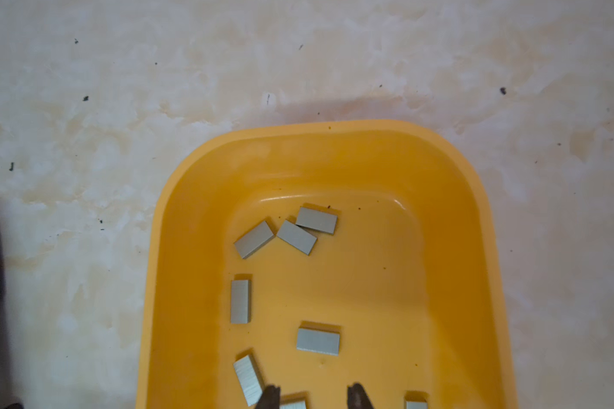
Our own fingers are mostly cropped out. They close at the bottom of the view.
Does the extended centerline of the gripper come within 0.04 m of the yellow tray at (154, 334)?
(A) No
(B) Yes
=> A
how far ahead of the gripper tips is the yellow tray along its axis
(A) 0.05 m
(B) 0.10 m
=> A
